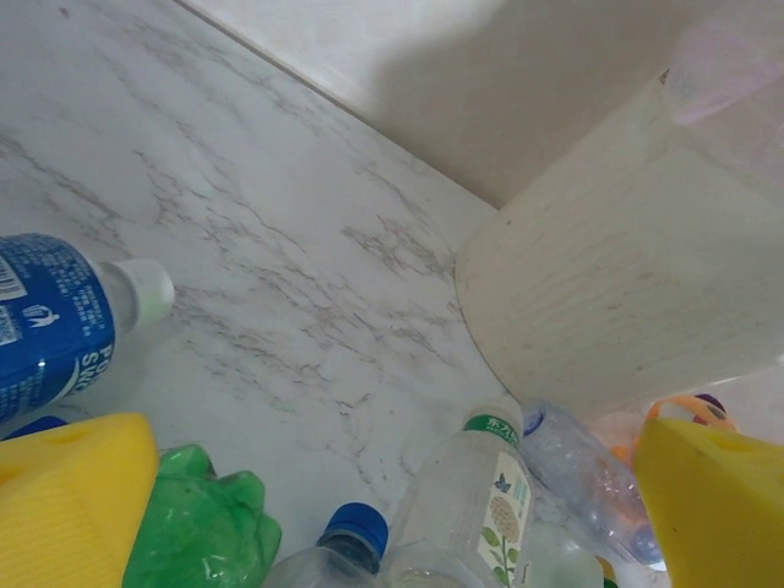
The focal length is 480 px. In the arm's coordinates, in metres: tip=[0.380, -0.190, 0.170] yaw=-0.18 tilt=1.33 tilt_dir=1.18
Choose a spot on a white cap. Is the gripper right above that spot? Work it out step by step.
White cap: pixel (151, 282)
Going straight down, the gripper lands at: (181, 545)
Gap right in the picture ≈ -0.043 m
Gap up in the picture ≈ 0.100 m
Picture right, in the arm's axes = (cos(yaw), sin(yaw)) = (cos(-0.18), sin(-0.18)) = (0.984, -0.179)
Picture up, in the arm's axes = (-sin(yaw), cos(yaw)) = (0.179, 0.984)
Move = gap right × picture right + gap up × picture up = -0.043 × (0.984, -0.179) + 0.100 × (0.179, 0.984) = (-0.024, 0.106) m
Goal = tip + move = (0.380, -0.190) + (-0.024, 0.106) = (0.356, -0.084) m
Distance to move = √((-0.024)² + 0.106²) = 0.109 m
Lined up (within 0.02 m)? 0.109 ≥ 0.02, so no
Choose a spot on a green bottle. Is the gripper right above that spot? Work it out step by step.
Green bottle: pixel (208, 535)
Going straight down, the gripper lands at: (181, 545)
Gap right in the picture ≈ 0.008 m
Gap up in the picture ≈ 0.005 m
Picture right, in the arm's axes = (cos(yaw), sin(yaw)) = (cos(-0.18), sin(-0.18)) = (0.984, -0.179)
Picture up, in the arm's axes = (-sin(yaw), cos(yaw)) = (0.179, 0.984)
Move = gap right × picture right + gap up × picture up = 0.008 × (0.984, -0.179) + 0.005 × (0.179, 0.984) = (0.009, 0.003) m
Goal = tip + move = (0.380, -0.190) + (0.009, 0.003) = (0.389, -0.187) m
Distance to move = √(0.009² + 0.003²) = 0.009 m
Lined up (within 0.02 m)? 0.009 < 0.02, so yes
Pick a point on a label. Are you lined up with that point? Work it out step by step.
Label: pixel (55, 315)
Going straight down, the gripper lands at: (181, 545)
Gap right in the picture ≈ -0.066 m
Gap up in the picture ≈ 0.056 m
Picture right, in the arm's axes = (cos(yaw), sin(yaw)) = (cos(-0.18), sin(-0.18)) = (0.984, -0.179)
Picture up, in the arm's axes = (-sin(yaw), cos(yaw)) = (0.179, 0.984)
Move = gap right × picture right + gap up × picture up = -0.066 × (0.984, -0.179) + 0.056 × (0.179, 0.984) = (-0.055, 0.067) m
Goal = tip + move = (0.380, -0.190) + (-0.055, 0.067) = (0.325, -0.123) m
Distance to move = √((-0.055)² + 0.067²) = 0.087 m
Lined up (within 0.02 m)? 0.087 ≥ 0.02, so no
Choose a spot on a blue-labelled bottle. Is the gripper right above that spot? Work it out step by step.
Blue-labelled bottle: pixel (344, 560)
Going straight down, the gripper lands at: (181, 545)
Gap right in the picture ≈ 0.075 m
Gap up in the picture ≈ 0.009 m, after correcting for the viewing angle (in raw pixels, the point is below the landing spot)
Picture right, in the arm's axes = (cos(yaw), sin(yaw)) = (cos(-0.18), sin(-0.18)) = (0.984, -0.179)
Picture up, in the arm's axes = (-sin(yaw), cos(yaw)) = (0.179, 0.984)
Move = gap right × picture right + gap up × picture up = 0.075 × (0.984, -0.179) + 0.009 × (0.179, 0.984) = (0.075, -0.005) m
Goal = tip + move = (0.380, -0.190) + (0.075, -0.005) = (0.455, -0.195) m
Distance to move = √(0.075² + (-0.005)²) = 0.075 m
Lined up (within 0.02 m)? 0.075 ≥ 0.02, so no
